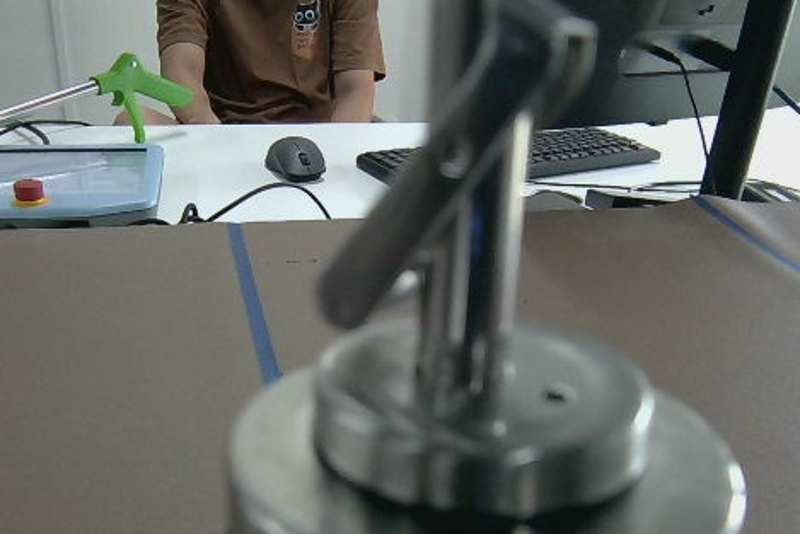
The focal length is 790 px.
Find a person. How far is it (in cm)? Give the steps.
Position in the image: (265, 43)
Endpoints: (157, 45), (381, 45)
Size in the image = 381 − 157 = 224 px
Physical size ≈ 45.6 cm
Distance = focal length × physical size / size in the image = 790 × 45.6 / 224 = 160.8 cm
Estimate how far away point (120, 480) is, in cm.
33.9
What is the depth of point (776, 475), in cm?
36.6
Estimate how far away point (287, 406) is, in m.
0.189
